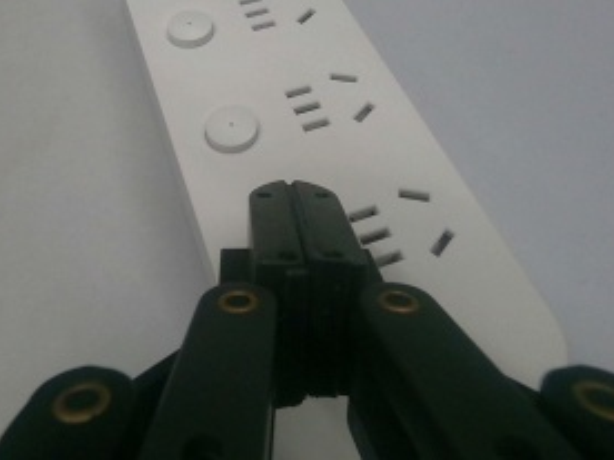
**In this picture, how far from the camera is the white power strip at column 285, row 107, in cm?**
13.4cm from the camera.

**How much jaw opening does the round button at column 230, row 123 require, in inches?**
Around 0.6in, I'd say.

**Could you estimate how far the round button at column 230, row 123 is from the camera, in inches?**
It's about 5.2in away.

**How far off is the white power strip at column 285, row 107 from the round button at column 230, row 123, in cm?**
Close to 1.6cm.

